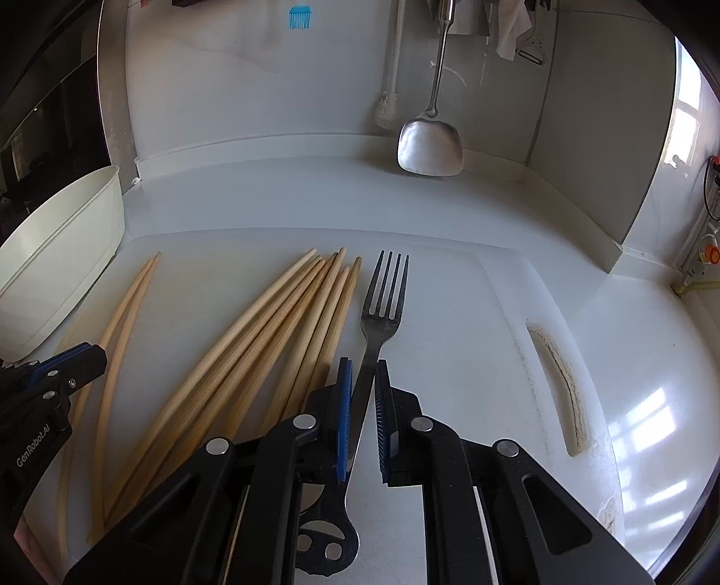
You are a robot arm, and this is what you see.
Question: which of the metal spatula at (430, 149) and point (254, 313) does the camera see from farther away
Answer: metal spatula at (430, 149)

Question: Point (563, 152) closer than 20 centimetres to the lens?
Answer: no

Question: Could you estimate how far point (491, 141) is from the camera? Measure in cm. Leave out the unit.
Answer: 38.1

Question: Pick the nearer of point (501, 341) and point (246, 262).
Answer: point (501, 341)

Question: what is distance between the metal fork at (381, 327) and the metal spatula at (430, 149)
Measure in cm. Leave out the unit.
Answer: 29.4

